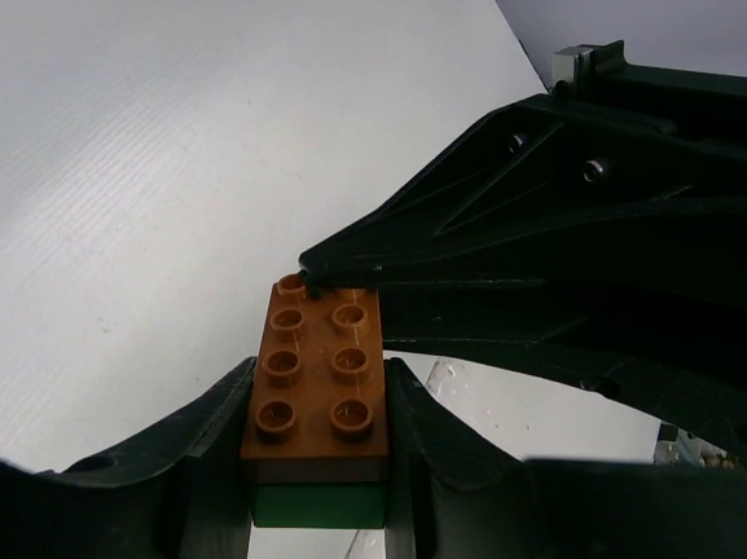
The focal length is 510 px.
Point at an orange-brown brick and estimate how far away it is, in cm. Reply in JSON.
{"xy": [317, 423], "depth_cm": 10.9}
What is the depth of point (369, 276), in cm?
13.3
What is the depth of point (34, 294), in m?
0.289
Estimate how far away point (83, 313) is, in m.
0.305
